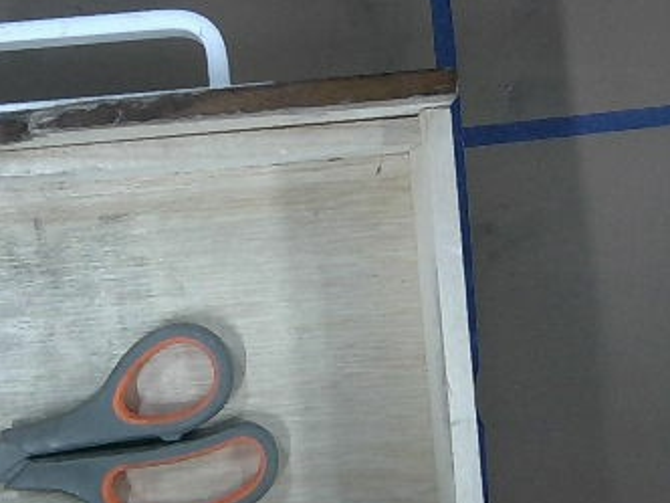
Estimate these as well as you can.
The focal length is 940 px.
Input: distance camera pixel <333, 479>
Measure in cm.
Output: Roughly 36.3 centimeters.
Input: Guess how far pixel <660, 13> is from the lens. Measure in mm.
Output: 451 millimeters, roughly.
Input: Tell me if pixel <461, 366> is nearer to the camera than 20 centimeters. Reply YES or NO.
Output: NO.
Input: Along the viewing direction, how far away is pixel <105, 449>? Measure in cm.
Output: That's 35.9 centimeters.
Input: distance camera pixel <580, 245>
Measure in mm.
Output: It's about 469 millimeters away.
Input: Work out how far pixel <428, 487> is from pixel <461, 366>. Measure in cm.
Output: It's about 7.1 centimeters.
